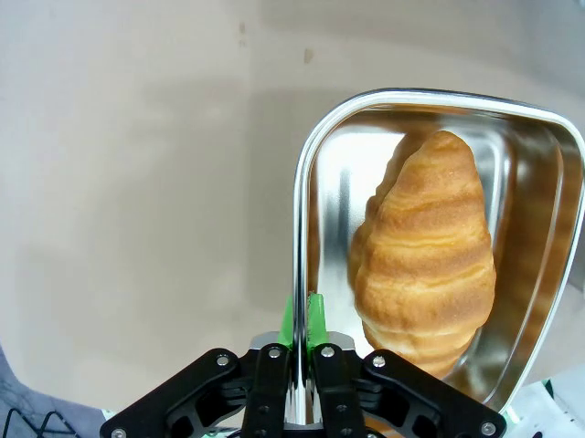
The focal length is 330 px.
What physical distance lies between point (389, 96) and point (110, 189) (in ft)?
0.787

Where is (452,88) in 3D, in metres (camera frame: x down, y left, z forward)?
(-0.123, -0.146, 0.261)

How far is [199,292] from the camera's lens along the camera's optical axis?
0.291 metres

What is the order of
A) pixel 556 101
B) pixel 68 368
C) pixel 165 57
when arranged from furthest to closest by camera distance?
1. pixel 68 368
2. pixel 556 101
3. pixel 165 57

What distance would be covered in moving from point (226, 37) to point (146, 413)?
257 millimetres

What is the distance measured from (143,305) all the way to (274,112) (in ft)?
0.700

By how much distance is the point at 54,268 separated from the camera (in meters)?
0.270

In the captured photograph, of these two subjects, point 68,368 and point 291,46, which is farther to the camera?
point 68,368

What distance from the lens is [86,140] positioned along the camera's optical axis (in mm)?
242

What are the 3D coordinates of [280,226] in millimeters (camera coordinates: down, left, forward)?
(2, 10, 281)

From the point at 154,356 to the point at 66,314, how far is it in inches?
4.23

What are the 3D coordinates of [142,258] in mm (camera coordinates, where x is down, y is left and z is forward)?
(31, 135, 277)

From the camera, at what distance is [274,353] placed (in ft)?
0.344

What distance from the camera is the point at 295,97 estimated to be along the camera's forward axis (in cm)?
25.3

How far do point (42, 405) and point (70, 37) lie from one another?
1.882 meters

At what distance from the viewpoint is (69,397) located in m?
0.320

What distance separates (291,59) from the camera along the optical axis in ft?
0.801

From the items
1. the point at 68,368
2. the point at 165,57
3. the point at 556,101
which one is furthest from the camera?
the point at 68,368

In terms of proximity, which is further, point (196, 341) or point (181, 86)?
point (196, 341)

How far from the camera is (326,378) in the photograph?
0.092 metres

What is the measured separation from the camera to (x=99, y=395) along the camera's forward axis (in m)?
0.321

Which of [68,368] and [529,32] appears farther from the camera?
[68,368]

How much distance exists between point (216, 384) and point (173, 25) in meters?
0.261
